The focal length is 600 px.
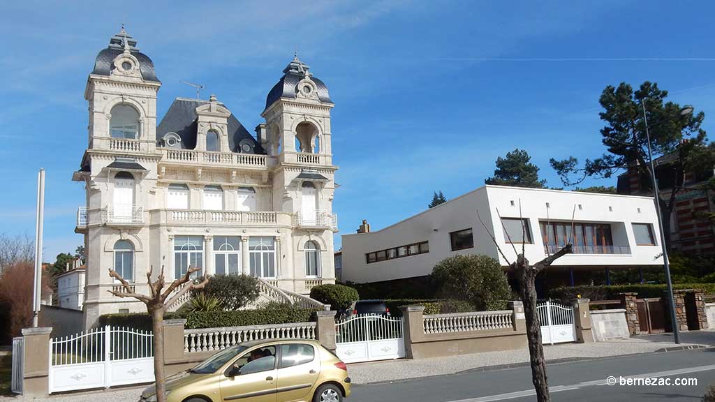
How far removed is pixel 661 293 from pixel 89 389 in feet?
79.5

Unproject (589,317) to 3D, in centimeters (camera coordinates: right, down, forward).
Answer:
(881, 444, 2261)

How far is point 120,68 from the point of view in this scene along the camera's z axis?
107 ft

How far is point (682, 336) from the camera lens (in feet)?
77.1

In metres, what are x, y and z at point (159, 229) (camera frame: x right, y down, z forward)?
(-10.51, 1.54, 31.64)

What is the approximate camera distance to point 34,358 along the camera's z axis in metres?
13.9

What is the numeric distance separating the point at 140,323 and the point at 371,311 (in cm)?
926

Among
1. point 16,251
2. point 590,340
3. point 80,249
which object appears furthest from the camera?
point 80,249

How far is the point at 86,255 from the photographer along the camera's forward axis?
3147 centimetres

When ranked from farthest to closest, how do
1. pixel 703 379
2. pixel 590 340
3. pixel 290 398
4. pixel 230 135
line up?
1. pixel 230 135
2. pixel 590 340
3. pixel 703 379
4. pixel 290 398

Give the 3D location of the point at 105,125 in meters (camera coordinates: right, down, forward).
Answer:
(-13.48, -4.05, 31.81)

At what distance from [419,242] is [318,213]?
23.5 feet

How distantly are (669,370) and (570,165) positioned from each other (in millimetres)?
42837

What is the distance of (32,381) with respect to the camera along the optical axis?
547 inches

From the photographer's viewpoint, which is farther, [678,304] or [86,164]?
[86,164]

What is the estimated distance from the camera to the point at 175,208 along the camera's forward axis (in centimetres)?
3372

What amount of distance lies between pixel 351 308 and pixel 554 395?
55.7ft

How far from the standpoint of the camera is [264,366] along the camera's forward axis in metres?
10.5

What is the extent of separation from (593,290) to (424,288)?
1075 cm

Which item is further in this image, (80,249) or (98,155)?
(80,249)

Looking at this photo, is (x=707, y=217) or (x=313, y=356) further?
(x=707, y=217)

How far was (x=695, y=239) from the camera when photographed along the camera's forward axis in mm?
47812

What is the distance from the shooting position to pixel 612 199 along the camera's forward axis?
37.8 m
